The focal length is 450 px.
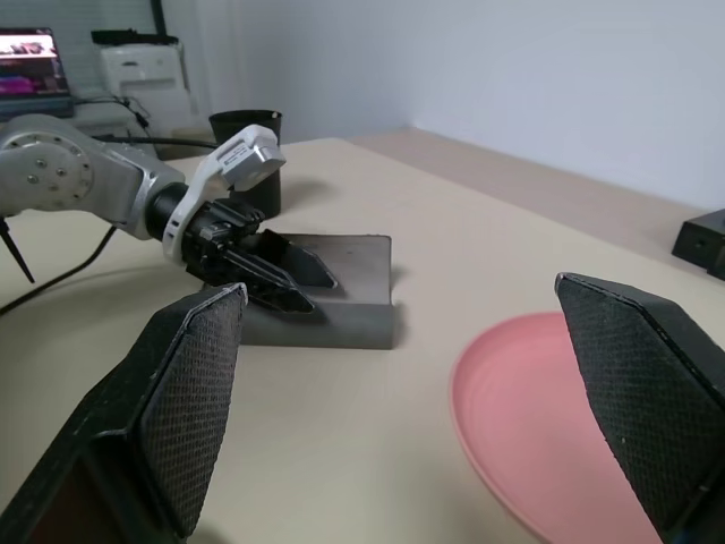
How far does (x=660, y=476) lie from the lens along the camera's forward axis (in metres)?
0.067

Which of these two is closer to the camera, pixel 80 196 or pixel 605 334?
pixel 605 334

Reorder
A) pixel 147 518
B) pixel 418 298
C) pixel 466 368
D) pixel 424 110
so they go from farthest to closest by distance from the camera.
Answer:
pixel 424 110, pixel 418 298, pixel 466 368, pixel 147 518

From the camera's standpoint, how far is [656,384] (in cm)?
6.8

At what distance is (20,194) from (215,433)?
32.0cm

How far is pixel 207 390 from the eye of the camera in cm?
7.7

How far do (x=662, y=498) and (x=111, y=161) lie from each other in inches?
14.52

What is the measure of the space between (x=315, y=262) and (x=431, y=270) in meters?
0.130

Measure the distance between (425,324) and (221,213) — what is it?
0.585ft

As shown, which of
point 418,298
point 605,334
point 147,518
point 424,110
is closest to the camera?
point 147,518

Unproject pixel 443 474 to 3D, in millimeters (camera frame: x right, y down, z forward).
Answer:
(47, 108, 237)

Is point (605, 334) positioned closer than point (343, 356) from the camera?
Yes

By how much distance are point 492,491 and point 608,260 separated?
33.1cm

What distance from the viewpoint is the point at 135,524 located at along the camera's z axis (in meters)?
0.060

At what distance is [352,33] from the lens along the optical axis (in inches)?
37.25

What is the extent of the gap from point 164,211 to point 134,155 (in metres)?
0.054

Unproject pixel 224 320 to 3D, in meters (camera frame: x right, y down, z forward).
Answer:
(-0.026, 0.010, 0.089)

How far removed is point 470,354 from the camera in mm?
305

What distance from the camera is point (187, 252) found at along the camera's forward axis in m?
0.330

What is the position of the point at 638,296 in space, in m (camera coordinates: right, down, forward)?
(0.050, 0.004, 0.077)

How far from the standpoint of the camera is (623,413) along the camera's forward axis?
7.6 cm

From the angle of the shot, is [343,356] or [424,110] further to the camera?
[424,110]

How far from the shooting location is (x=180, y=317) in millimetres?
74
